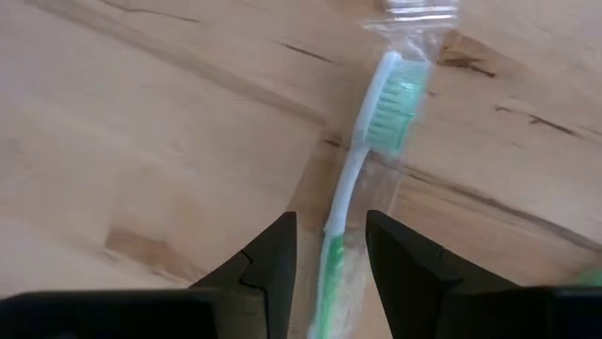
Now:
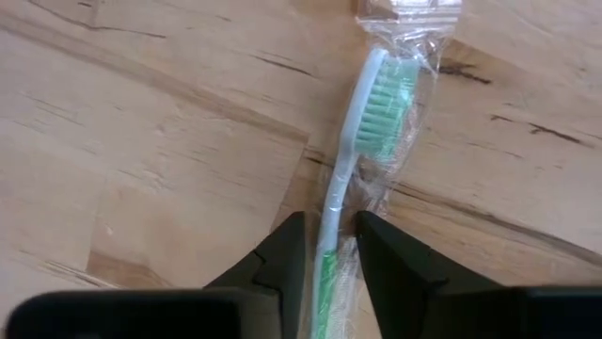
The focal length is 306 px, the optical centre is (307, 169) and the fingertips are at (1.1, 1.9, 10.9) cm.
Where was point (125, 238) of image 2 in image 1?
[145, 216]
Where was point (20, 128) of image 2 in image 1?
[52, 105]
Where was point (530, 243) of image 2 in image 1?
[527, 227]
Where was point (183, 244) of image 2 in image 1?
[202, 222]
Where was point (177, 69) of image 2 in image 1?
[207, 52]
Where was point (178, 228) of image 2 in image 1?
[197, 206]
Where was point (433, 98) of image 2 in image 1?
[442, 88]
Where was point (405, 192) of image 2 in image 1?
[413, 175]
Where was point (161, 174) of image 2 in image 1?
[184, 154]
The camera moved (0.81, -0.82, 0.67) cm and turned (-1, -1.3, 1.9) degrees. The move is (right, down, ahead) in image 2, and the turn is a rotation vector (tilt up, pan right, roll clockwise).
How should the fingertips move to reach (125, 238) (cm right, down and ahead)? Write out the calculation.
Same point in image 1: (145, 216)
Lens distortion: small
Without the rotation = (145, 216) rotated by (1, 1.3, -1.9) degrees = (156, 215)
Shift in x = 156 - 125 = 31 px
Pixels from centre = 156 - 307 = -151 px
Depth = (focal length × move right - pixels from centre × move ahead) / shift = (306 × 0.81 - (-151) × 0.67) / 31 = (247.86 - (-101.17)) / 31 = 349.03 / 31 = 11.3 cm
Right of the camera = (x - centre x) × depth / focal length = (125 - 307) × 11.3 / 306 = -6.7 cm
Down from the camera = (y - centre y) × depth / focal length = (238 - 169) × 11.3 / 306 = 2.5 cm
From the fingertips = (right, down, depth) - fingertips = (-6.7, 2.5, 11.3) - (1.1, 1.9, 10.9) = (-7.8, 0.6, 0.4) cm
Would closing now pinch that exact spot? no
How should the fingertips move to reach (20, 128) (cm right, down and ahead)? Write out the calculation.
Same point in image 1: (52, 105)
Lens distortion: small
Without the rotation = (52, 105) rotated by (1, 1.3, -1.9) degrees = (61, 109)
Shift in x = 61 - 20 = 41 px
Pixels from centre = 61 - 307 = -246 px
Depth = (focal length × move right - pixels from centre × move ahead) / shift = (306 × 0.81 - (-246) × 0.67) / 41 = (247.86 - (-164.82)) / 41 = 412.68 / 41 = 10.1 cm
Right of the camera = (x - centre x) × depth / focal length = (20 - 307) × 10.1 / 306 = -9.5 cm
Down from the camera = (y - centre y) × depth / focal length = (128 - 169) × 10.1 / 306 = -1.4 cm
From the fingertips = (right, down, depth) - fingertips = (-9.5, -1.4, 10.1) - (1.1, 1.9, 10.9) = (-10.6, -3.3, -0.8) cm
Would closing now pinch that exact spot? no
